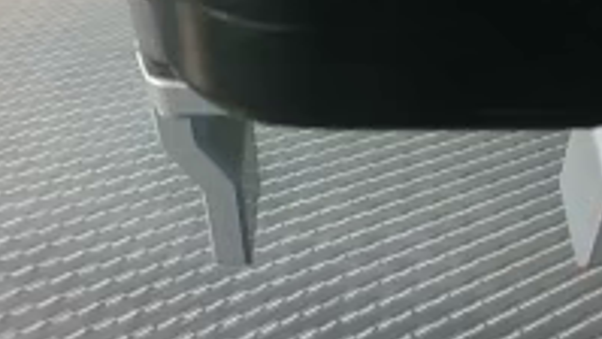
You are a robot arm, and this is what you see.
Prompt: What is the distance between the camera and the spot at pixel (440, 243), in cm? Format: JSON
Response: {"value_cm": 55.4}

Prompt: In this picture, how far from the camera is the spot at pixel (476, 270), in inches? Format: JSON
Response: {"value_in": 21.0}

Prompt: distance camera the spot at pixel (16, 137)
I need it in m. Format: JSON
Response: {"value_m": 0.593}

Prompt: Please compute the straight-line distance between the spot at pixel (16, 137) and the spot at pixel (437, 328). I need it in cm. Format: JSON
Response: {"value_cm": 29.3}

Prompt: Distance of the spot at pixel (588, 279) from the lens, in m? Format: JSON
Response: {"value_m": 0.542}

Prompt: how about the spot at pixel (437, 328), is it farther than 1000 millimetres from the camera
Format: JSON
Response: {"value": false}

